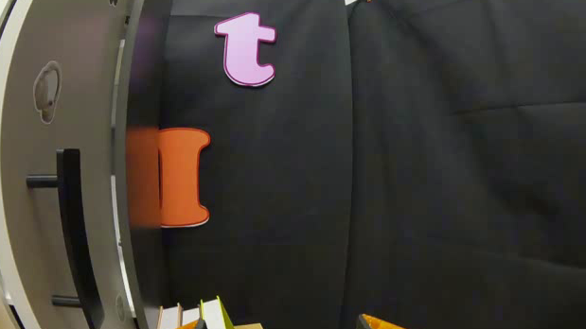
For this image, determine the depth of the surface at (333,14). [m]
0.517 m
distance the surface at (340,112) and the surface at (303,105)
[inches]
2.8 in
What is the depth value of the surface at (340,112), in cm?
51.7 cm
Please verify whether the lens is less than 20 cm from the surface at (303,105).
nope
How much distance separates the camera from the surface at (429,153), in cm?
40.6 cm
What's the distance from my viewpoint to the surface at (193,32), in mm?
419 mm
